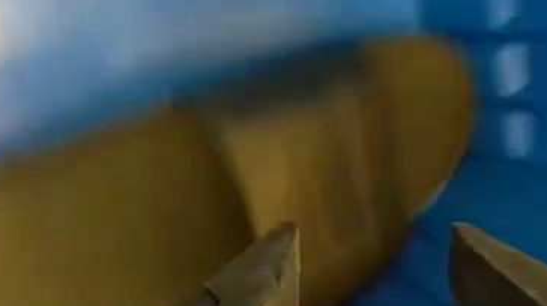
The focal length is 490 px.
> Which way, and how far, should the hand shift sideways to be centered on the point at (131, 215)?
left by 8.6 centimeters
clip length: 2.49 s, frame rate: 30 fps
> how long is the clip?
the clip is 2.49 s long.
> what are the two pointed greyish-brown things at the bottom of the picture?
they look like the tips of the gripper's jaws.
> In the direction the gripper is pointing, how far off is the point at (131, 215)?
6.3 centimeters
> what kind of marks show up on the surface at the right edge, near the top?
there's a column of pale, blurry patches that look like slots or shiny spots.
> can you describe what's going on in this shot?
it's a blurry close-up of a big yellowish-brown thing with a rounded end and a darker patch along its upper edge. it's in front of a bright blue surface, and two pointed gripper tips poke in from the bottom.
